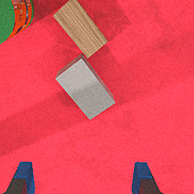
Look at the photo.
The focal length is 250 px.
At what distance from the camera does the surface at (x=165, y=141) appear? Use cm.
38.2 cm
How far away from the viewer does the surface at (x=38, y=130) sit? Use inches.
14.4 in
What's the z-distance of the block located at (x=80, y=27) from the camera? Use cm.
28.4 cm
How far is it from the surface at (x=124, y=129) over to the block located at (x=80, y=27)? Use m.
0.163 m
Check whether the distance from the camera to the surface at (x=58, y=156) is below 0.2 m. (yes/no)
No
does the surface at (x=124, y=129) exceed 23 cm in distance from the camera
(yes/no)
Yes
